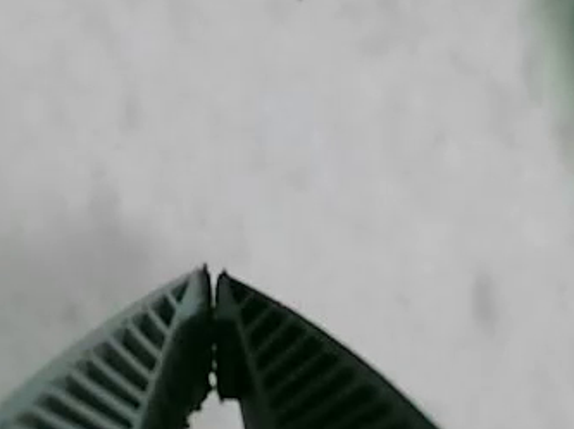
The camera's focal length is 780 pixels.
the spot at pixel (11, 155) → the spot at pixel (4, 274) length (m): 0.03
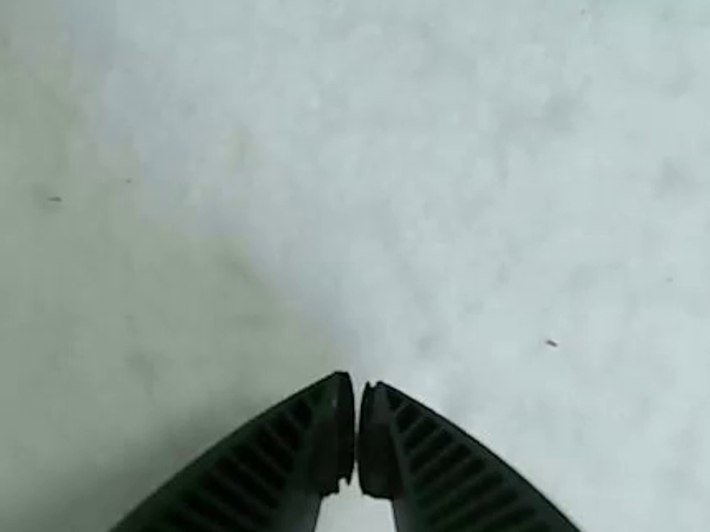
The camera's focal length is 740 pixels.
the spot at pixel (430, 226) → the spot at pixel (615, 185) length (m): 0.05
